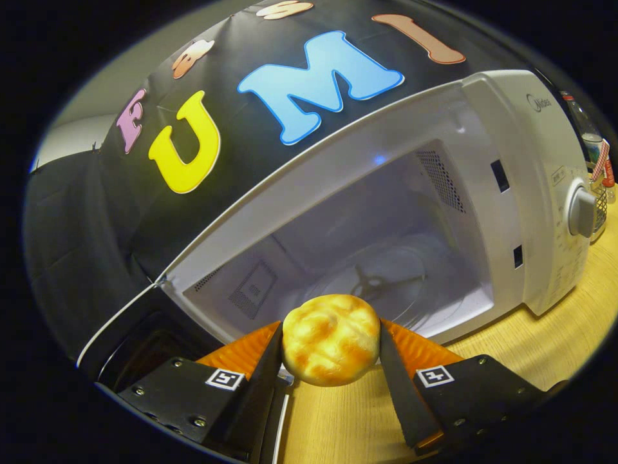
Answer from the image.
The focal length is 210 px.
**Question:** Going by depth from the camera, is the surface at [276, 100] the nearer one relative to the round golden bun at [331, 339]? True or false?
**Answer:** false

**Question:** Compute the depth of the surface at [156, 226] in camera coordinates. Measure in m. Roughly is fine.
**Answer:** 0.61 meters

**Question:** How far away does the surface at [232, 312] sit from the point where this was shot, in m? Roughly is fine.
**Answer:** 0.22 meters

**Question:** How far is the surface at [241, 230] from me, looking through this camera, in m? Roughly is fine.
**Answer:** 0.13 meters

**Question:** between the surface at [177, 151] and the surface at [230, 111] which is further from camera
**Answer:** the surface at [177, 151]

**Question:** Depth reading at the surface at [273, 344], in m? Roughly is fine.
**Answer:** 0.10 meters

